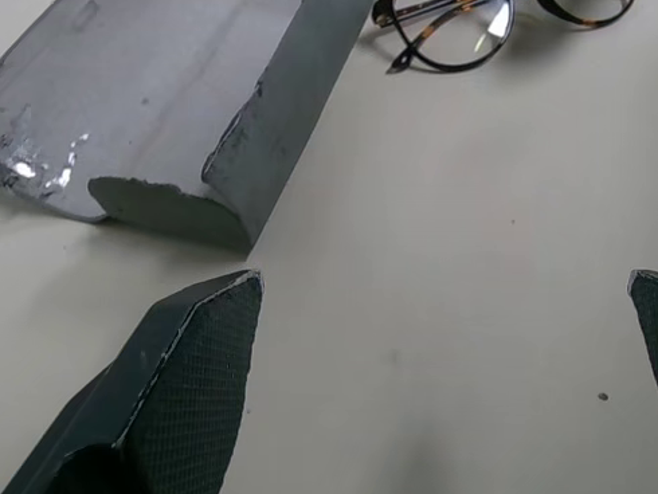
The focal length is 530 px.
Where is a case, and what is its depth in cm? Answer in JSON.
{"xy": [171, 78], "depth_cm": 24.1}
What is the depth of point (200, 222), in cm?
18.1
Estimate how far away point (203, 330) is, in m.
0.075
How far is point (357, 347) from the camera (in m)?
0.163
